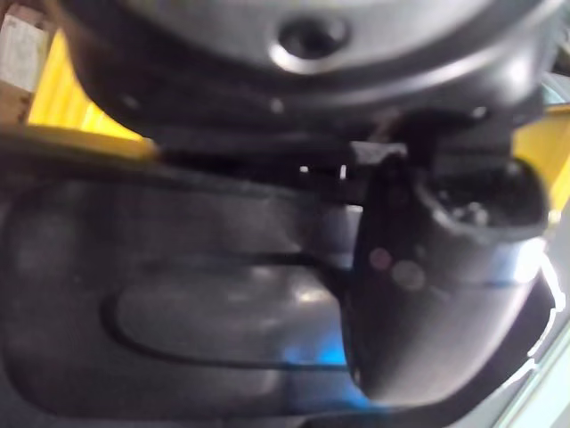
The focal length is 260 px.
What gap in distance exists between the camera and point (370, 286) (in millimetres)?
71

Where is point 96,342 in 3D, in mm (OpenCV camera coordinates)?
(-60, 34, 79)

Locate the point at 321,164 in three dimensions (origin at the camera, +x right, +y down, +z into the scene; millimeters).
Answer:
(7, -18, 74)

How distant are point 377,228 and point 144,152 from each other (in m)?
0.063

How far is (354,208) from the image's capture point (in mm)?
81

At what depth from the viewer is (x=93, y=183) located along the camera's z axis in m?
0.067

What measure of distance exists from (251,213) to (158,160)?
0.090 feet

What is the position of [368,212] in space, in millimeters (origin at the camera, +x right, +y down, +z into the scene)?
(19, -4, 70)

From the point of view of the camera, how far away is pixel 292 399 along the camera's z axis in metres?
0.104

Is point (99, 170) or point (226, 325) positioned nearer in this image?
point (99, 170)

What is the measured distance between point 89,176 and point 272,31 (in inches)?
2.24

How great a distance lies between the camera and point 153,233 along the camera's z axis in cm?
7.3

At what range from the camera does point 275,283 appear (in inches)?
3.44

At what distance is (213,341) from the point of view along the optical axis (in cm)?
9.0

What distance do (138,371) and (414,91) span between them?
10.7 centimetres

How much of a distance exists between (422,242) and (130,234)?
0.073 metres

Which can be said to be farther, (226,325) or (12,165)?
(226,325)

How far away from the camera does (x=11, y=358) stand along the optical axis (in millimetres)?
73

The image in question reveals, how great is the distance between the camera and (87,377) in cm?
8.2

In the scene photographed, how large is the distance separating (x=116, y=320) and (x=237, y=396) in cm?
5.1
